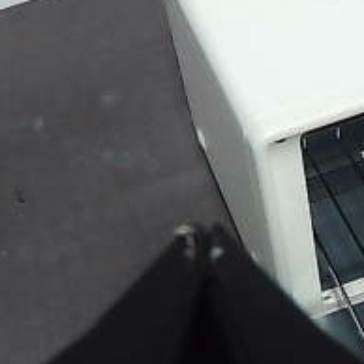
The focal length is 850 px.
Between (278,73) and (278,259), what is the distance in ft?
0.348

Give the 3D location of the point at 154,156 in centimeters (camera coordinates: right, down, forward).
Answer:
(-2.2, -2.1, 69.0)

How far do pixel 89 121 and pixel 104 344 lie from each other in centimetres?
64.9

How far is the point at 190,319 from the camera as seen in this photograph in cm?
10.4

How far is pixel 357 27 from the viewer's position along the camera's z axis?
425 mm

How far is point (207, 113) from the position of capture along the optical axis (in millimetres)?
534

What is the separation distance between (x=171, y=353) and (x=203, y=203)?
55.4 centimetres

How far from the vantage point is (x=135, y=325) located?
0.098 metres

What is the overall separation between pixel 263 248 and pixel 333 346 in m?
0.393

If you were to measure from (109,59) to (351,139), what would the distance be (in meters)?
0.269

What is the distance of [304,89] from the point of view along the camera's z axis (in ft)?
1.314

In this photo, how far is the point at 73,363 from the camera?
9.1cm

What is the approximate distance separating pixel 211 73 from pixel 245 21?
35mm

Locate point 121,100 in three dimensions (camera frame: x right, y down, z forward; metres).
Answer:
(-0.054, -0.072, 0.745)

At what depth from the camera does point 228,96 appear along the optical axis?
41.7 cm

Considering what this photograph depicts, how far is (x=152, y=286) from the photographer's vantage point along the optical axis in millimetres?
109

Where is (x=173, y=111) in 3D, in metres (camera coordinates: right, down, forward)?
(-0.007, -0.060, 0.722)

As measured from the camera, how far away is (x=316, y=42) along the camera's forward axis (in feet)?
1.389
